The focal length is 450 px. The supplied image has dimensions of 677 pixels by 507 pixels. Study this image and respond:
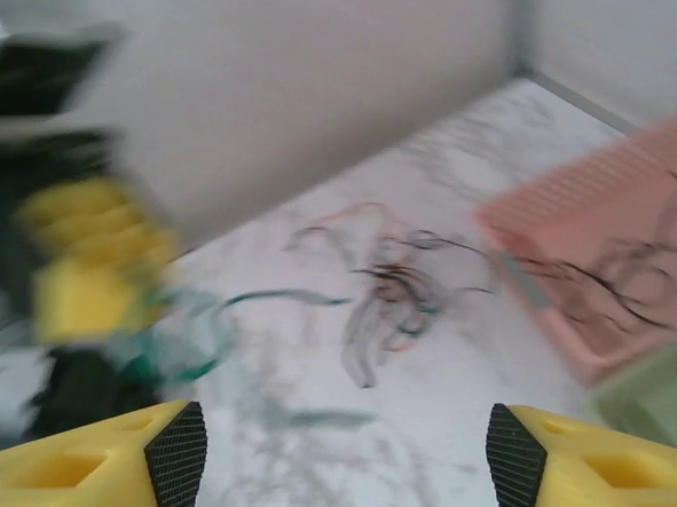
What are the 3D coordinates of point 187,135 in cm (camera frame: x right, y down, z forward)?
(-21.6, -16.9, 64.8)

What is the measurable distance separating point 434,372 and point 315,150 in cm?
42.7

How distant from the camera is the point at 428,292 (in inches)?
21.47

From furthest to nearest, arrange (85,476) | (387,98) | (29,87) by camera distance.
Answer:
(387,98) > (29,87) > (85,476)

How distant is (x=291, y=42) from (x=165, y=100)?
188 millimetres

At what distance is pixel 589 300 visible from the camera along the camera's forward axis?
47.5cm

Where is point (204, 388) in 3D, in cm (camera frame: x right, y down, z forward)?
(-16.3, 16.5, 55.2)

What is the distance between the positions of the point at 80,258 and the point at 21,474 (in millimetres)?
122

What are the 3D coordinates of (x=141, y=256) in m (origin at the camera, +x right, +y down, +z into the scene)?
(-0.083, 0.001, 0.191)

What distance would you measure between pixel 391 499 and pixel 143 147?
0.54 meters

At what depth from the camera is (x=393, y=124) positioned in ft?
2.57

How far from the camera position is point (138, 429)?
0.08 m

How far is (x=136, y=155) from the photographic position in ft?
2.09

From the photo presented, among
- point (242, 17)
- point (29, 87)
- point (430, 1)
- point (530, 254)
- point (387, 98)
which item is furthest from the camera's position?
point (387, 98)

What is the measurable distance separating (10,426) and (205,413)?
19.0 cm

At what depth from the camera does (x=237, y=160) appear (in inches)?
27.76

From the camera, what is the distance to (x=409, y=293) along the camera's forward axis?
0.55 m

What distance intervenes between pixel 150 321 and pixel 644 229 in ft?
1.76

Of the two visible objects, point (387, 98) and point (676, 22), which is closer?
point (676, 22)

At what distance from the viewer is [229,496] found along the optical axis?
46.3cm

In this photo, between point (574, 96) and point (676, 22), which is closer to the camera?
point (676, 22)

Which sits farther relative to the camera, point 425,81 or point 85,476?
point 425,81

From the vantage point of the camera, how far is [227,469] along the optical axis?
1.577ft
